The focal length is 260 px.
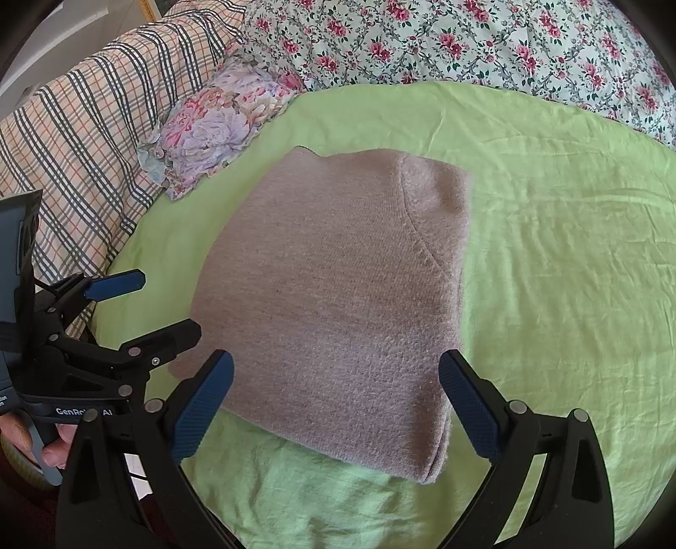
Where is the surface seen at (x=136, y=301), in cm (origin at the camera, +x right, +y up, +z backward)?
(-29.6, -3.2, -30.4)

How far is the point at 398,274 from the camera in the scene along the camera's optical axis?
0.158 metres

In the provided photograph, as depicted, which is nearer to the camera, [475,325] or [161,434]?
[161,434]

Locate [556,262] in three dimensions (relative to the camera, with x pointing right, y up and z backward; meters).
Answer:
(0.203, 0.016, -0.174)

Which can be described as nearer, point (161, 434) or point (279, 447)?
point (161, 434)

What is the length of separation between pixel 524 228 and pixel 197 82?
76.2 cm

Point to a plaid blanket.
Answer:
(84,126)

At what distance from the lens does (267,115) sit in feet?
1.717

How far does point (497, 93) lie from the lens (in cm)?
29.1

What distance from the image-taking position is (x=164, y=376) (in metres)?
0.206

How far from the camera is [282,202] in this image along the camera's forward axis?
0.219 m

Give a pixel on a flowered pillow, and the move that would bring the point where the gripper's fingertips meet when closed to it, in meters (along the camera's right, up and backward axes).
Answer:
(211, 126), offset (-0.285, 0.388, -0.344)

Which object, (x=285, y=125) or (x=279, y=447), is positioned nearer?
(x=279, y=447)

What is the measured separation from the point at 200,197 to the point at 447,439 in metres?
0.512

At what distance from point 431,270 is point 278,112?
0.581 m

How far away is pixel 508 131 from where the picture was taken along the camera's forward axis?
274mm

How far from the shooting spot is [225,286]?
182 millimetres

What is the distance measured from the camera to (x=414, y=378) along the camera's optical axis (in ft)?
0.439

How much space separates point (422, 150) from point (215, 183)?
0.383m
